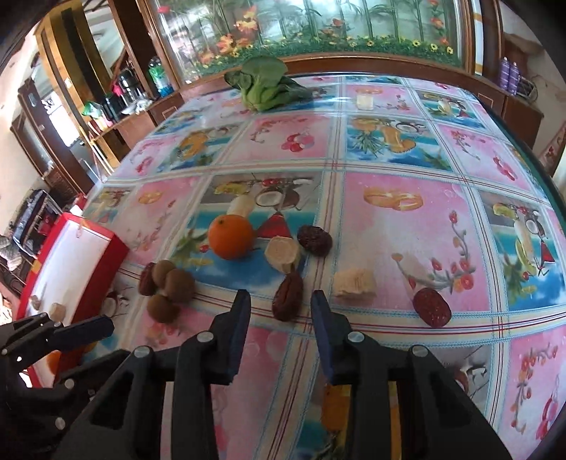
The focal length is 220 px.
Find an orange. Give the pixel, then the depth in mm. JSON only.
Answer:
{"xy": [231, 237], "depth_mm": 145}

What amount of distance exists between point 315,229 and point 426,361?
10.8 cm

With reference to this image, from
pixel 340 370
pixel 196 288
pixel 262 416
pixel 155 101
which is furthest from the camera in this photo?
pixel 155 101

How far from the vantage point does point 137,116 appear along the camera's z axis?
106.3 cm

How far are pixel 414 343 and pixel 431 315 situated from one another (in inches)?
0.77

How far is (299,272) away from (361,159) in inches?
5.38

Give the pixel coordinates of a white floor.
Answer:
(81, 255)

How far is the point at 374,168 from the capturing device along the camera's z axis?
7.53 inches

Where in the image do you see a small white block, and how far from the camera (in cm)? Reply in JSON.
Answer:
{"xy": [365, 102], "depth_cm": 26.0}

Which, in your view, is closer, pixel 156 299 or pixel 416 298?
pixel 416 298

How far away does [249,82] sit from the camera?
293mm

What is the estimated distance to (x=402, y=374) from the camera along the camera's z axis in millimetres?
60

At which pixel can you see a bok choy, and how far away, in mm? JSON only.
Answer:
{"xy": [268, 84], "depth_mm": 291}

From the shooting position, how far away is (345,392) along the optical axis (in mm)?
96

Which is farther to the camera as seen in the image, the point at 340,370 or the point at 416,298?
the point at 416,298

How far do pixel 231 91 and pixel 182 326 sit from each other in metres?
0.576

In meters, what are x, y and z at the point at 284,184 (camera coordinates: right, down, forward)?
(0.004, -0.051, 0.201)

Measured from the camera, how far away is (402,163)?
0.189 metres

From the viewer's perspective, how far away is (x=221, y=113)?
0.382m

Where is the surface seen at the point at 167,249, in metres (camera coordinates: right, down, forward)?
(-0.108, 0.010, 0.188)

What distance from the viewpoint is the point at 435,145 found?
0.651ft
